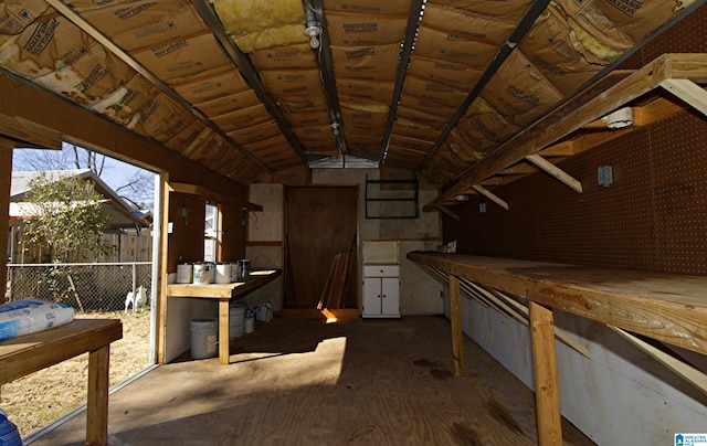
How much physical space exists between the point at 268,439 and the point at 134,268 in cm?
447

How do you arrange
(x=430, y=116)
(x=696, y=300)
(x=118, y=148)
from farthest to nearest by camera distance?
(x=430, y=116) → (x=118, y=148) → (x=696, y=300)

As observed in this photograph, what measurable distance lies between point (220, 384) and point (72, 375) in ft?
6.21

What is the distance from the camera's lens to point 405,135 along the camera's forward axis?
4.65 metres

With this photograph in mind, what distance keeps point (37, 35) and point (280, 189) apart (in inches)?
176

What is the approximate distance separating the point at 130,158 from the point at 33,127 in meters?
1.25

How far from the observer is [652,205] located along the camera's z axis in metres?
1.85

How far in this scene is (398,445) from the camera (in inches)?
91.0

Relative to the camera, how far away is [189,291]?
3.82m

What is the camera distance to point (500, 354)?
12.5ft

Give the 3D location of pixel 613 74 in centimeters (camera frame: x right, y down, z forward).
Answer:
(104, -59, 144)

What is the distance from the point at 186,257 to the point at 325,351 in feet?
6.70

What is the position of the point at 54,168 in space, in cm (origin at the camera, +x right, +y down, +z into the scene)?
(-976, -179, 1180)

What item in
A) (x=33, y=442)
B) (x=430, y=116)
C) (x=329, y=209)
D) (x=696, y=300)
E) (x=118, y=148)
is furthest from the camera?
(x=329, y=209)

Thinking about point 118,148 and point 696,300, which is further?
point 118,148

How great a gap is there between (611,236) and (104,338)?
9.72 feet

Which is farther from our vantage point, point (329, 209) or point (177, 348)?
point (329, 209)

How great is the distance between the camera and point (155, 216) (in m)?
3.91

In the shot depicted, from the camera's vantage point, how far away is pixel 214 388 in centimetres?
327

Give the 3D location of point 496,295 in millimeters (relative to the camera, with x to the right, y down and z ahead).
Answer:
(1176, 595, 2969)

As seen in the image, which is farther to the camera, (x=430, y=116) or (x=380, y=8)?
(x=430, y=116)

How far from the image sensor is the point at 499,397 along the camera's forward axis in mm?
2994

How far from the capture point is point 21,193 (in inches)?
260
